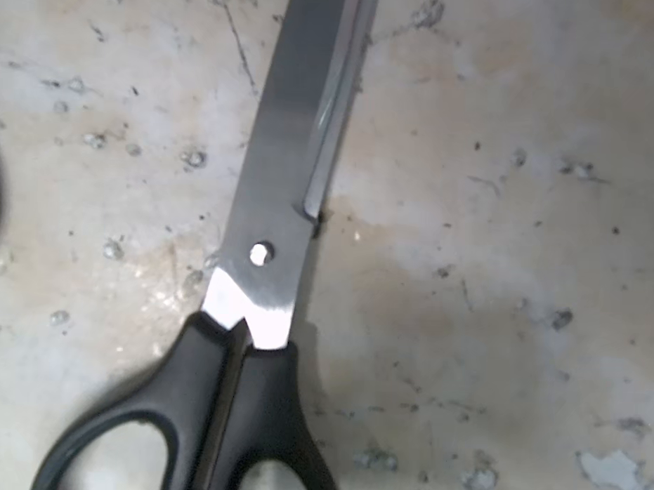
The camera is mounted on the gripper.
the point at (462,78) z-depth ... 9.3 cm
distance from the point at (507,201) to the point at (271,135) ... 4.9 cm
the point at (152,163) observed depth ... 9.3 cm
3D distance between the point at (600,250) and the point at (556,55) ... 3.8 cm
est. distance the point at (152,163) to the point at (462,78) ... 6.3 cm
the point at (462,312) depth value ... 10.0 cm
